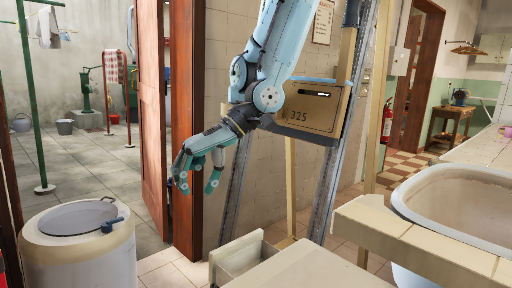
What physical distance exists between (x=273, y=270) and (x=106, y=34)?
19.581 ft

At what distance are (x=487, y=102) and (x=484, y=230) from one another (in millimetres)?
5947

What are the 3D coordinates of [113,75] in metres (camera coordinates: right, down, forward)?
(-2.017, -0.970, 4.142)

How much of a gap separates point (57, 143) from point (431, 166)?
4.57 meters

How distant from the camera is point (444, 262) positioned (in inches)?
21.12

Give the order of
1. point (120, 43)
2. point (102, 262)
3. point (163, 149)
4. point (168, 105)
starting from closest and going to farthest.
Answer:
point (102, 262), point (163, 149), point (168, 105), point (120, 43)

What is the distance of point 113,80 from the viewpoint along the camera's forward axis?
13.624 ft

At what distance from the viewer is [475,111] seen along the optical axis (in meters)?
5.78

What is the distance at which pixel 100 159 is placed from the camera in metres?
3.55

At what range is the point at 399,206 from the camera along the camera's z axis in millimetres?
721

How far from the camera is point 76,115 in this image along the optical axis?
491.7cm

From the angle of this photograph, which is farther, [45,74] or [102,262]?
[45,74]

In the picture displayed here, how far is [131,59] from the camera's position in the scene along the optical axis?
5.78 meters

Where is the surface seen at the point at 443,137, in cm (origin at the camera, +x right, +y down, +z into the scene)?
(303.7, -10.5, 474.0)

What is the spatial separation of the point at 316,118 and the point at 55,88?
5.54 m

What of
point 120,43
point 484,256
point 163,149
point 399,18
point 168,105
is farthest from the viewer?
point 120,43

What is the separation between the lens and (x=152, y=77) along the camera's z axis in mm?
1889

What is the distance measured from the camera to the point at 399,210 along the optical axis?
2.326 ft

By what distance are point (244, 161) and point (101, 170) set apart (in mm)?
2581

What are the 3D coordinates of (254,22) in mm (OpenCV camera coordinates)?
(-9, -722, 1740)

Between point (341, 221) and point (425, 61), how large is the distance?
4.60m

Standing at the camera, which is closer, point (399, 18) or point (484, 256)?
point (484, 256)

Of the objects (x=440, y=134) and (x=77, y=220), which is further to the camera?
(x=440, y=134)
